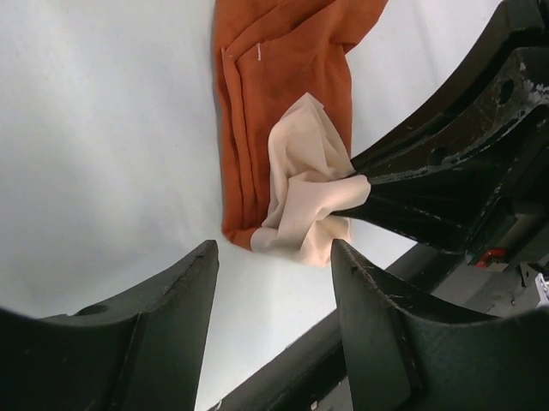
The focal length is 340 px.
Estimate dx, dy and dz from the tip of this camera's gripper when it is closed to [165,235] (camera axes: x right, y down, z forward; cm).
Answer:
(-5.1, -0.2, 1.2)

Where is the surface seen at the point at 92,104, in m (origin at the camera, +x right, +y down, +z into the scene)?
(-0.081, -0.043, 0.148)

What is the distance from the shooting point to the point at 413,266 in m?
0.274

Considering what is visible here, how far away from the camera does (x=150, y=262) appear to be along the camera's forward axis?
15.7 centimetres

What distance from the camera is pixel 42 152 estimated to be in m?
0.136

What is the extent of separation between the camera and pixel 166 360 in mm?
81

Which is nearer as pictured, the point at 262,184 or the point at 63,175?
the point at 63,175

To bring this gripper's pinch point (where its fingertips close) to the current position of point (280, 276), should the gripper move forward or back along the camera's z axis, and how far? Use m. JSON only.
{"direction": "forward", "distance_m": 0.047}

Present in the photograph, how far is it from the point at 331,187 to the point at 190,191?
0.231 ft

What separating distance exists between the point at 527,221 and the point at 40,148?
196 mm

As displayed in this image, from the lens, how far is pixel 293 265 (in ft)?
0.663

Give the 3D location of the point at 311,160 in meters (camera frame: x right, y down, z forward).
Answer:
(0.018, -0.021, 0.169)

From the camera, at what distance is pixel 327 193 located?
0.158m

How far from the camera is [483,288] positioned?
0.316 meters

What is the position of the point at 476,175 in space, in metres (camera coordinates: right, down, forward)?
(0.087, -0.012, 0.145)

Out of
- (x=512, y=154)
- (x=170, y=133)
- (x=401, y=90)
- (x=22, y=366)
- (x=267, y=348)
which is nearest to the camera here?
(x=22, y=366)

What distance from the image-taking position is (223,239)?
17.8cm

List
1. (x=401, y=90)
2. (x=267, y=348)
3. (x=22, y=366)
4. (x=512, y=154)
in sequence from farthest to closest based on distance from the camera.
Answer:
(x=401, y=90) → (x=267, y=348) → (x=512, y=154) → (x=22, y=366)

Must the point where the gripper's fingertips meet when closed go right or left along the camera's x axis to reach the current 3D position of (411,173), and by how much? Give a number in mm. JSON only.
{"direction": "right", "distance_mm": 62}

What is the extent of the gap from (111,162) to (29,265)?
0.172ft

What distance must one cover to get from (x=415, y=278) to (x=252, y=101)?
19.7 cm

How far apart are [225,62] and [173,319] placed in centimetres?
13.5

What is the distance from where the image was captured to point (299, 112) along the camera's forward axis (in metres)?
0.168

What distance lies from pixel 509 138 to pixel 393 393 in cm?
9.8

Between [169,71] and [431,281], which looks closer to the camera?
[169,71]

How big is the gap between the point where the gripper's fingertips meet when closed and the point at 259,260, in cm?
4.3
